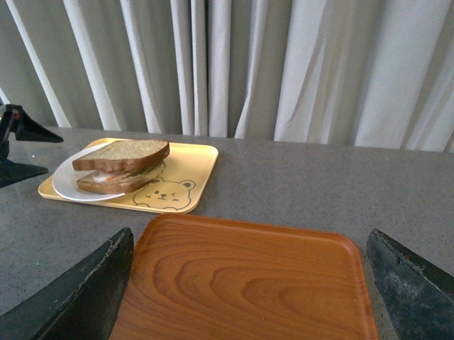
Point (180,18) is 26.7 centimeters above the tabletop.
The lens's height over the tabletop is 31.7 centimeters.
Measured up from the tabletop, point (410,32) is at 24.5 centimeters.
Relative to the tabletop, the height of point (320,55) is 20.5 centimeters.
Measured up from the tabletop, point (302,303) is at 0.0 centimeters.
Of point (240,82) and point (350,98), point (350,98) is lower.
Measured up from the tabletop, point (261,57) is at 19.3 centimeters.
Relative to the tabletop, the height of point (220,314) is 0.0 centimeters.
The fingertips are 24.3 centimeters off the tabletop.
